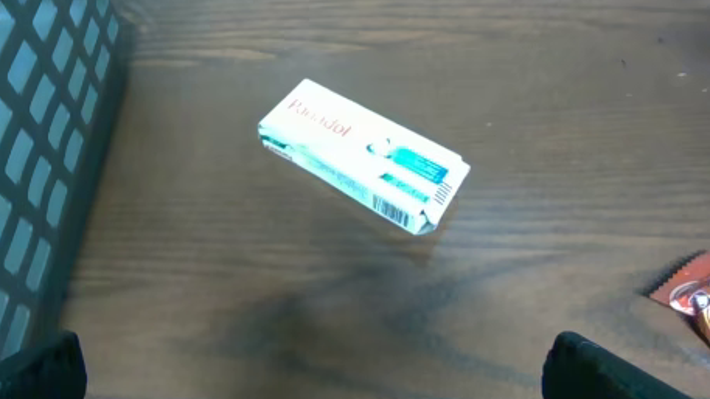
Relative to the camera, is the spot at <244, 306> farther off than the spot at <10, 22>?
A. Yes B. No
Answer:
A.
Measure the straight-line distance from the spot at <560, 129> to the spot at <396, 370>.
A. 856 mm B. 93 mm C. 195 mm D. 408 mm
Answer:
C.
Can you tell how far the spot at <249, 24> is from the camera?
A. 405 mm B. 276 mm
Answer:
A.
